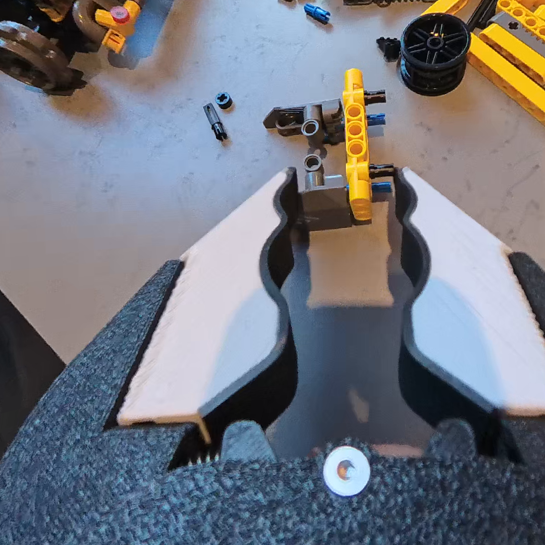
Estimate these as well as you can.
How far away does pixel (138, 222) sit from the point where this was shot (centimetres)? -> Approx. 19.8 cm.
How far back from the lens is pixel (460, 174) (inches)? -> Approx. 6.1 in.
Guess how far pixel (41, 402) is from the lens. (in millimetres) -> Approx. 76 mm.
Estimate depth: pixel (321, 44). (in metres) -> Approx. 0.191 m.
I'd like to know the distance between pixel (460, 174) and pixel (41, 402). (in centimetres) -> Approx. 15.4 cm.
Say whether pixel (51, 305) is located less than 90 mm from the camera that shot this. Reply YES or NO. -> NO.
